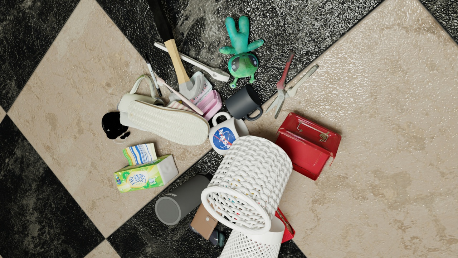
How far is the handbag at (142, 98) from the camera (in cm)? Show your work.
Opposite edges: (150, 79), (121, 124)
True size ≈ 17.5 cm
Size in the image = √((150 - 121)² + (124 - 79)²) = 54 px
Focal length ≈ 330 px
Distance from the camera = focal length × true size / size in the image = 330 × 17.5 / 54 = 106.9 cm
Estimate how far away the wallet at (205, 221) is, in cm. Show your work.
Opposite edges: (206, 209), (194, 231)
True size ≈ 8.3 cm
Size in the image = √((206 - 194)² + (231 - 209)²) = 25 px
Distance from the camera = focal length × true size / size in the image = 330 × 8.3 / 25 = 109.6 cm
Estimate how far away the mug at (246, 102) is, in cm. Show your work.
Opposite edges: (235, 93), (255, 120)
True size ≈ 9.9 cm
Size in the image = √((255 - 235)² + (120 - 93)²) = 34 px
Distance from the camera = focal length × true size / size in the image = 330 × 9.9 / 34 = 96.1 cm
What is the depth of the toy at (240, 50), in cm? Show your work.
Opposite edges: (246, 16), (232, 88)
True size ≈ 20.6 cm
Size in the image = √((246 - 232)² + (88 - 16)²) = 73 px
Distance from the camera = focal length × true size / size in the image = 330 × 20.6 / 73 = 93.1 cm
